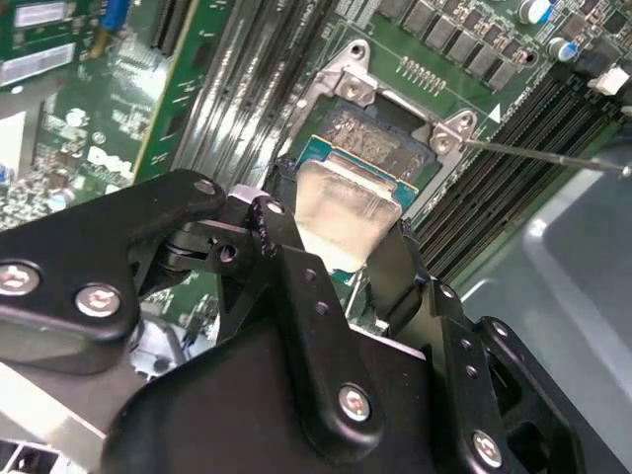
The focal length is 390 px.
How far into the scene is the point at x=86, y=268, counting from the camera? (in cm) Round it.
6 cm
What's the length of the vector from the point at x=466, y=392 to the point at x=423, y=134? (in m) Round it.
0.12 m
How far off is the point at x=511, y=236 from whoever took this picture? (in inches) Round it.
8 in
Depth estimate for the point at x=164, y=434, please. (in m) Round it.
0.05 m
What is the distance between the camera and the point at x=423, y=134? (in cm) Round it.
17 cm
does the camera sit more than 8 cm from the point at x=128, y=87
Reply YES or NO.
YES
